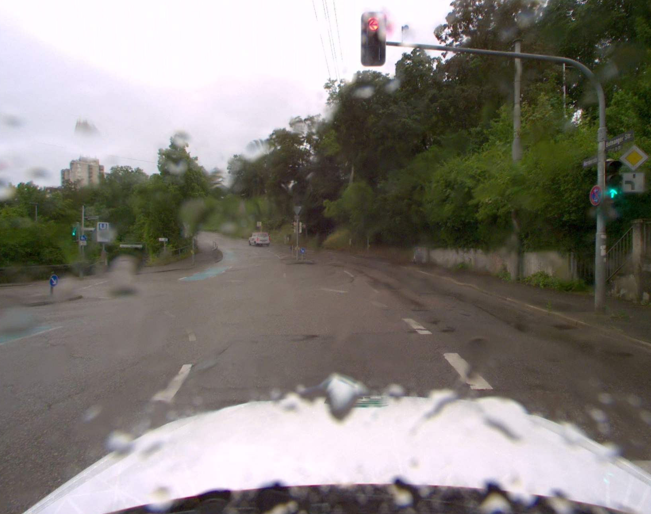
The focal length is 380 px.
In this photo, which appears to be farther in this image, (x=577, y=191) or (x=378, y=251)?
(x=378, y=251)

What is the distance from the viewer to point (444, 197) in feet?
66.3

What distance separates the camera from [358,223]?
3737cm

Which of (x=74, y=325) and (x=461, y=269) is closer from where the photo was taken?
(x=74, y=325)

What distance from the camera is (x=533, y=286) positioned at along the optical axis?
12.6 metres

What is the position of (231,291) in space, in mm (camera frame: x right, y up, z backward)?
(-3261, -1208, -13858)

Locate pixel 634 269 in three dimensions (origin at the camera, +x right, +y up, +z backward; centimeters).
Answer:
(768, -30, -905)

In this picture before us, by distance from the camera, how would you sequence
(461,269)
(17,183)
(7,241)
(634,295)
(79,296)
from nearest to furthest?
(634,295)
(79,296)
(461,269)
(7,241)
(17,183)

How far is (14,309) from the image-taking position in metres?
12.8

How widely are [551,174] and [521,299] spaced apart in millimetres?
4303

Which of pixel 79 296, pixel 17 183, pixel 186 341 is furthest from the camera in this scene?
pixel 17 183

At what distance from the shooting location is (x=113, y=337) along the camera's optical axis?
7.46m

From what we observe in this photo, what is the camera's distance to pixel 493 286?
42.8ft

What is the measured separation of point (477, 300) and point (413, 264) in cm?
1438

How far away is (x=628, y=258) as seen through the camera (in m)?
9.39

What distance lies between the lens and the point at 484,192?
16.0m

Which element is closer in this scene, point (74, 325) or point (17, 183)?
point (74, 325)

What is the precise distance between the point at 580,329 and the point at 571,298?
3.33 metres

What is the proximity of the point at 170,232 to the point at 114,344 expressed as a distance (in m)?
29.5

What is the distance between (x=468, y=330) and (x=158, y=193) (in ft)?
109

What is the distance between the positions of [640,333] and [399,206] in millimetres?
20065

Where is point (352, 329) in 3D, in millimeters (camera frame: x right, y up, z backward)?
(517, -1337, -7214)

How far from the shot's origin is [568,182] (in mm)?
10855
